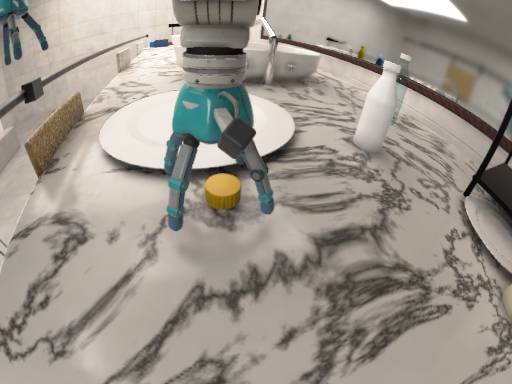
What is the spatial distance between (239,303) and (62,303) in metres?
0.18

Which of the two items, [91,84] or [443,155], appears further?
[91,84]

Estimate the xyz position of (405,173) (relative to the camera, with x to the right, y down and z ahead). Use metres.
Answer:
(0.313, -0.039, 0.409)

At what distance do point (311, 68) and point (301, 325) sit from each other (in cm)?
94.8

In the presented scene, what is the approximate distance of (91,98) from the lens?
3.23 meters

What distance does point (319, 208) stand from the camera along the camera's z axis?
302mm

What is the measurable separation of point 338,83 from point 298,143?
82.8 cm

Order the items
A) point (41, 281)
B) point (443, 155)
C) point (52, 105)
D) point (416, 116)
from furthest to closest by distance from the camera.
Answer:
point (52, 105) → point (416, 116) → point (443, 155) → point (41, 281)

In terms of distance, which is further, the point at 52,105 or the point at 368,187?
the point at 52,105

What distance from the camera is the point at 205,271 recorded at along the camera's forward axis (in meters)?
0.21

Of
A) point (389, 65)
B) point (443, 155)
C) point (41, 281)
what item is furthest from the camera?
point (443, 155)

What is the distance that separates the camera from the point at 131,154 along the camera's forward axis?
1.107ft

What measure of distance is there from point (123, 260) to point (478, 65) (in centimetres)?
135.2

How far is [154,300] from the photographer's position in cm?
18.2

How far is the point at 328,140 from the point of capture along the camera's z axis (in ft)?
1.54

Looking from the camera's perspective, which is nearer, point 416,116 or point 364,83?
point 416,116

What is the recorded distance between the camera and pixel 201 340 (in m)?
0.16

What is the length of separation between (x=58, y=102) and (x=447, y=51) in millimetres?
5263

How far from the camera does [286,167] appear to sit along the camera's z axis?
369mm

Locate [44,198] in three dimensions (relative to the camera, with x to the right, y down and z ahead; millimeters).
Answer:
(-332, 10, 251)

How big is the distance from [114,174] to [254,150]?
0.24m

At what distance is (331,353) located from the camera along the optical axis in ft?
0.52

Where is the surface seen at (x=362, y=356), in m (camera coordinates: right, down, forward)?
(0.097, 0.149, 0.155)
